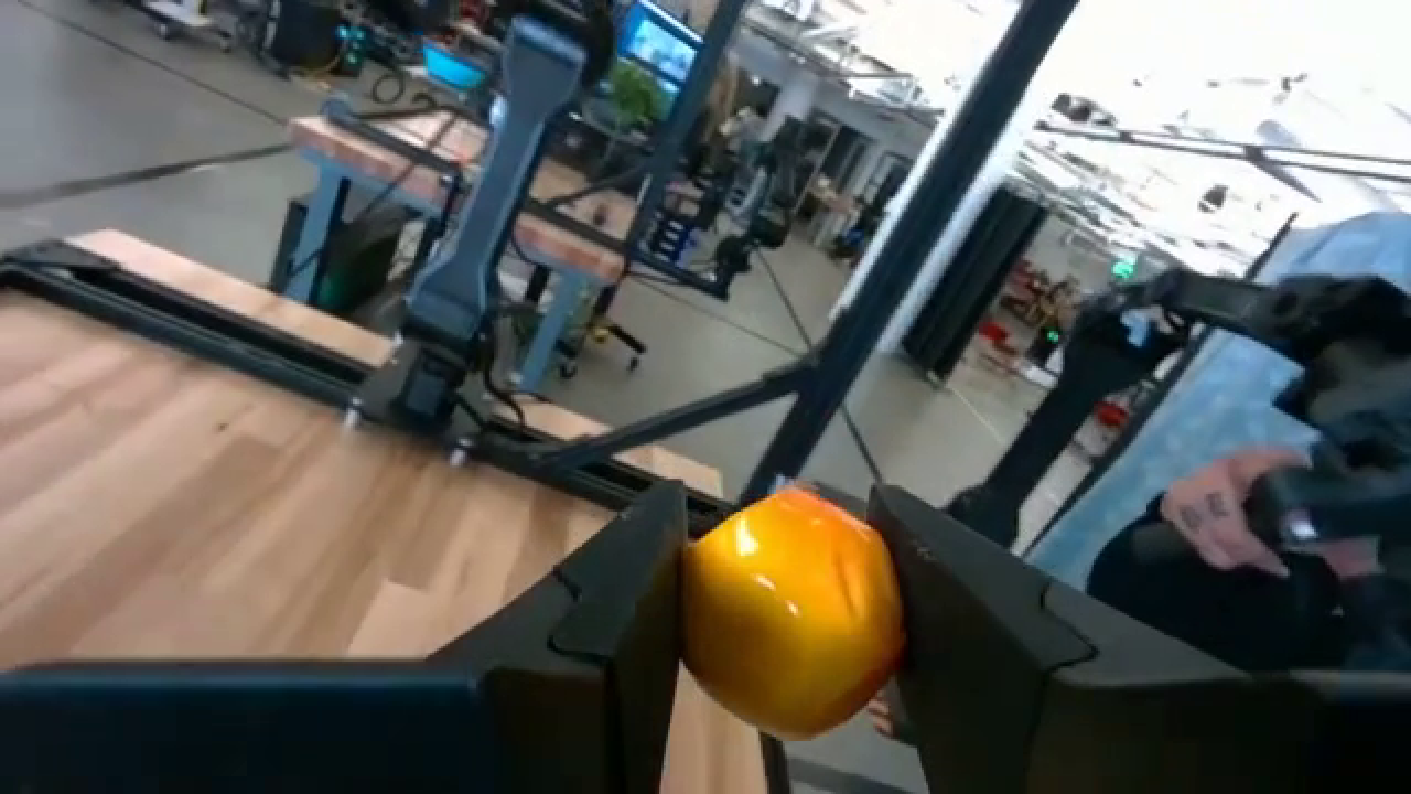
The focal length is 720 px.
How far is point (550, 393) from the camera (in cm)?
282.2
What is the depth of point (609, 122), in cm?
238.8
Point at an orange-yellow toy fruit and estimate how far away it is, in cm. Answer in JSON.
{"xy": [792, 607], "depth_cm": 8.8}
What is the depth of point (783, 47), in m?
5.055
